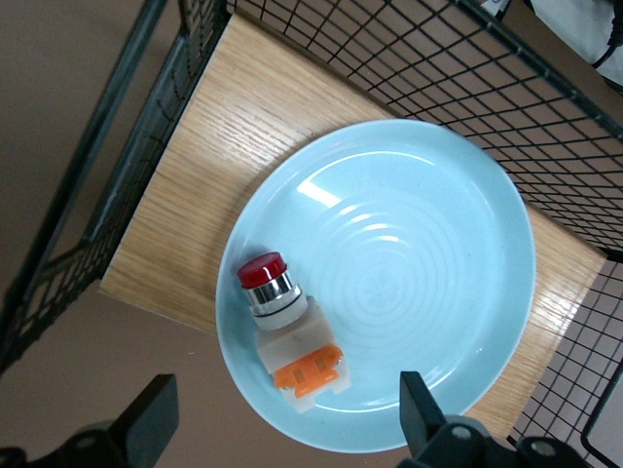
Imagine arms parked at each side of the frame. Which arm, left or right, would need to stretch less to reach the glossy plate at (x=409, y=283)?
right

To remove the part of the glossy plate at (x=409, y=283) from the shot by discarding one half, left or right, which half goes?
right

